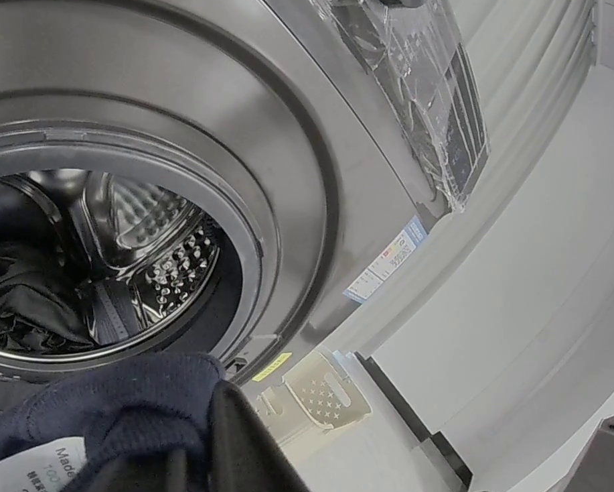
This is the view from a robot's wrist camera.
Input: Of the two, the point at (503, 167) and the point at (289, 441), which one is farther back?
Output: The point at (503, 167)
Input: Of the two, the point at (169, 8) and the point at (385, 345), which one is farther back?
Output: The point at (385, 345)
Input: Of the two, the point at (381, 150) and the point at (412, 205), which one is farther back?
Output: The point at (412, 205)
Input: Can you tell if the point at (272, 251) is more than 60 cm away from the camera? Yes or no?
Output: No
